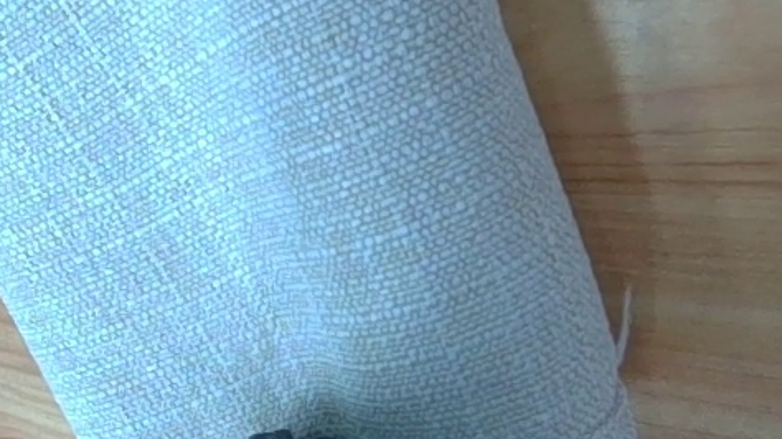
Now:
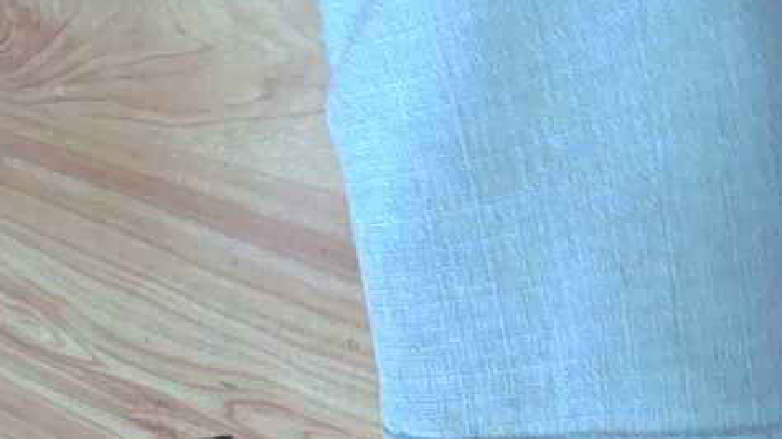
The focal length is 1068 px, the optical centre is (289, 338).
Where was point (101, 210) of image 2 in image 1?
out of view
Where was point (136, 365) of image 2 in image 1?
out of view
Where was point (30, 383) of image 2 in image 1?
out of view
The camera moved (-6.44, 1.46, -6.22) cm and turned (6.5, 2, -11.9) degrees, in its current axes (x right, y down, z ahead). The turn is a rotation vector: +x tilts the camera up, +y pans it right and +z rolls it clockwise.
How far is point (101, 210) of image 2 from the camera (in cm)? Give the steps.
Match in image 1: out of view, so can't triangulate
Depth: about 28.7 cm
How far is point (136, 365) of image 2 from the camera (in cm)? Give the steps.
Match in image 1: out of view, so can't triangulate
Depth: about 29.7 cm
